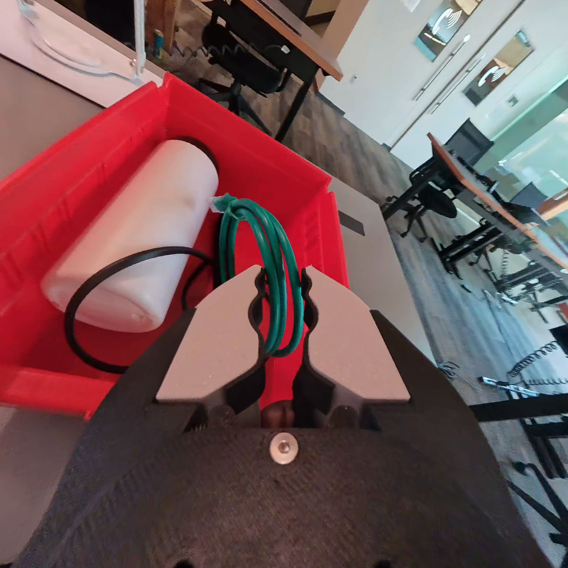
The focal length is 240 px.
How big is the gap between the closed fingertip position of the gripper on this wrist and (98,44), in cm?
51.7

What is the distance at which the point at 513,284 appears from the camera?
10.338 ft

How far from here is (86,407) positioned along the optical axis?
0.123 metres

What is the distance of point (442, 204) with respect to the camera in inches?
92.45

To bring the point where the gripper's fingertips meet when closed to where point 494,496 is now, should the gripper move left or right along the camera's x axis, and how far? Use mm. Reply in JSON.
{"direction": "right", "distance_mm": 42}

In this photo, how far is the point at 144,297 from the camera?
0.498 feet

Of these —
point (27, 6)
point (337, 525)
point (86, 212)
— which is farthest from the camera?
point (27, 6)

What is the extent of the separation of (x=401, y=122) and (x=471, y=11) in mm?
1312

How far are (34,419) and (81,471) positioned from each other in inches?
6.06

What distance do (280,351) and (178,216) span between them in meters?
0.135

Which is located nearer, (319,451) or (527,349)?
(319,451)

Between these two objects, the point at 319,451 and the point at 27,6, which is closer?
the point at 319,451

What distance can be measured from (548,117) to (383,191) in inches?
122.90

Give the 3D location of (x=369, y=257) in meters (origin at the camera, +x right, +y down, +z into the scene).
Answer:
(0.171, -0.052, 0.475)

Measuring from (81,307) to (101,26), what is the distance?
2.266 meters

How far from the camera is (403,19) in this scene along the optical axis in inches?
124.43

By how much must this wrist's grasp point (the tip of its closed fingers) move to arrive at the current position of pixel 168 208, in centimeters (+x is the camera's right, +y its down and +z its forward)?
(-9.1, -5.2, 4.5)

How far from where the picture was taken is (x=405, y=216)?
9.065 feet

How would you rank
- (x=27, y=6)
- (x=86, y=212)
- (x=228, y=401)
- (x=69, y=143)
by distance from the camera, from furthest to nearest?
1. (x=27, y=6)
2. (x=86, y=212)
3. (x=69, y=143)
4. (x=228, y=401)

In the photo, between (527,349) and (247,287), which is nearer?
(247,287)

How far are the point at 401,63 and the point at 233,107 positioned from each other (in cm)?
327.3

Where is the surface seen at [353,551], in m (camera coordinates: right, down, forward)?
(0.011, 0.042, 0.038)

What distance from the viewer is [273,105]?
2661 mm

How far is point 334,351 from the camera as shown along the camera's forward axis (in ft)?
0.253

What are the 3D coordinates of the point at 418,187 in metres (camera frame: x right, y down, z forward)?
(1.199, -0.866, 2.130)

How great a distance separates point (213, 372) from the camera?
70 millimetres

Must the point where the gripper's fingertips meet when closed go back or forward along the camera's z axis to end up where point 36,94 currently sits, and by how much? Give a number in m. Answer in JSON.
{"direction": "forward", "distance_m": 0.125}
